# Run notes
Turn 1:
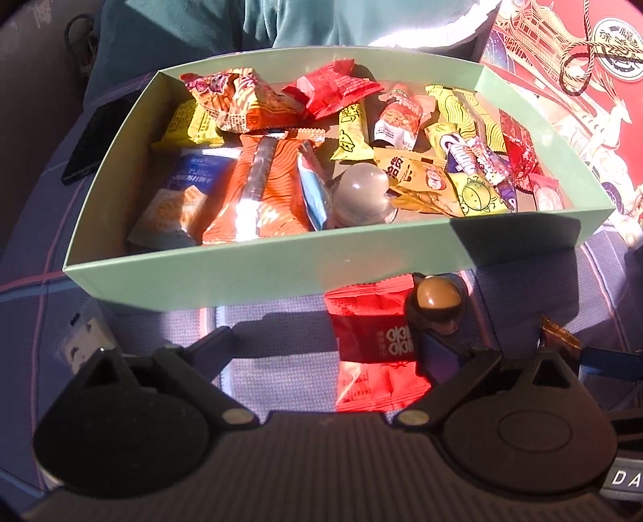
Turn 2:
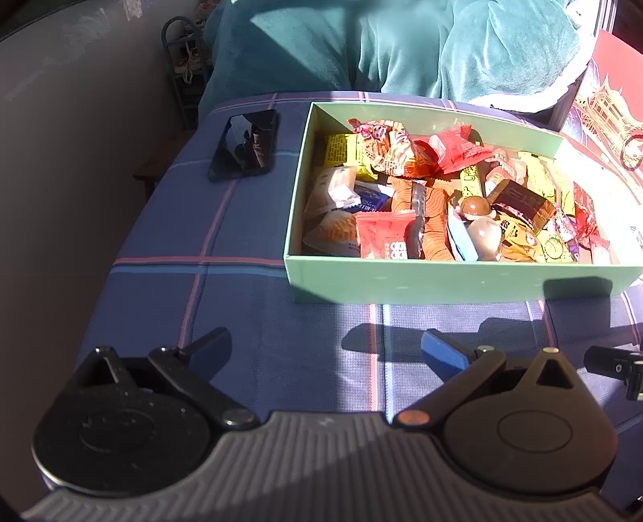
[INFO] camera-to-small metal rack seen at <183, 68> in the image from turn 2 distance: 1.008 m
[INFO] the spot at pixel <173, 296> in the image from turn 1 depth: 0.143 m
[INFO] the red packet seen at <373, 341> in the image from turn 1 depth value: 0.143 m
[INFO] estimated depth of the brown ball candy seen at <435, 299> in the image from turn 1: 0.159 m
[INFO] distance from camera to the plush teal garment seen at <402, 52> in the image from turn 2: 0.478 m
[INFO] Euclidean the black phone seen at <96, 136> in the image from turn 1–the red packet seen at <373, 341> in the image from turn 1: 0.361 m
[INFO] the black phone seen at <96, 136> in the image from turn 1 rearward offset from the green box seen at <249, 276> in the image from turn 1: 0.113 m
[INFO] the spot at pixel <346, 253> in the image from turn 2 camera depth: 0.249 m
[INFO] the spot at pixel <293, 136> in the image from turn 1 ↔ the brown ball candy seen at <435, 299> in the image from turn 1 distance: 0.164 m
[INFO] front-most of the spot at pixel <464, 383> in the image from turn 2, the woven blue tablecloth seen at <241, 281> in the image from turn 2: the spot at pixel <464, 383> in the image from turn 2
